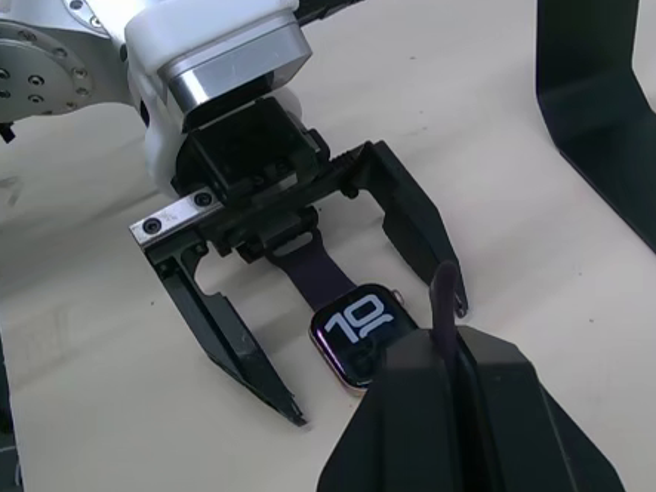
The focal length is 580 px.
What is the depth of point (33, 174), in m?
0.364
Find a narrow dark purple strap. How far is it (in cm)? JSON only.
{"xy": [317, 277], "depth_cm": 23.9}
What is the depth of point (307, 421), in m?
0.196
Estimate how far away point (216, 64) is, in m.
0.152
